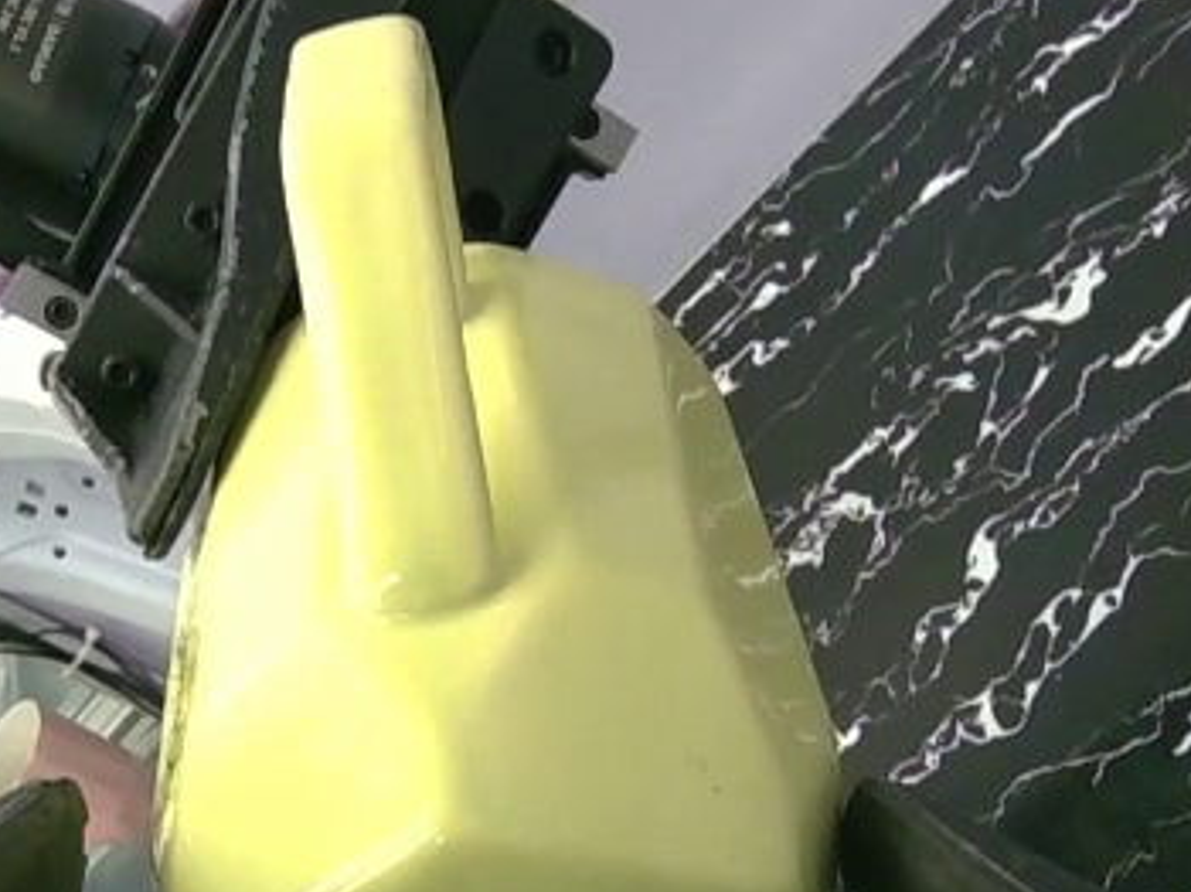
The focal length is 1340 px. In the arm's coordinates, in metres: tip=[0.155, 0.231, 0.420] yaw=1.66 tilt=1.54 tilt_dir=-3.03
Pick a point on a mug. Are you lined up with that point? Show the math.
Mug: at (505, 771)
Spot straight below the gripper: (460, 797)
Offset right in the picture: about 0.024 m
Offset up in the picture: about -0.017 m
Picture right, in the arm's axes = (cos(yaw), sin(yaw)) = (cos(1.66), sin(1.66)) = (-0.089, 0.996)
Picture up, in the arm's axes = (-sin(yaw), cos(yaw)) = (-0.996, -0.089)
Move = offset right * picture right + offset up * picture up = 0.024 * (-0.089, 0.996) + (-0.017) * (-0.996, -0.089) = (0.015, 0.025) m
New position = tip + move = (0.155, 0.231) + (0.015, 0.025) = (0.170, 0.256) m
Length of the move = sqrt(0.015^2 + 0.025^2) = 0.029 m
Lined up (within 0.02 m)? 0.029 >= 0.02, so no
